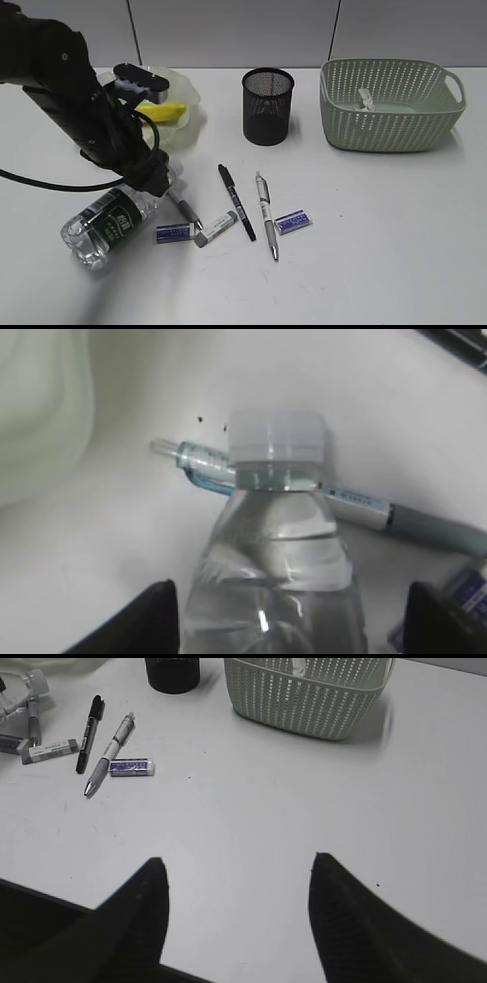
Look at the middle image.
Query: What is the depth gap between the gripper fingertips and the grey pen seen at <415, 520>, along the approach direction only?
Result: 2.1in or so.
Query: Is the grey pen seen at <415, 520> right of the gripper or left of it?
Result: Hmm, right.
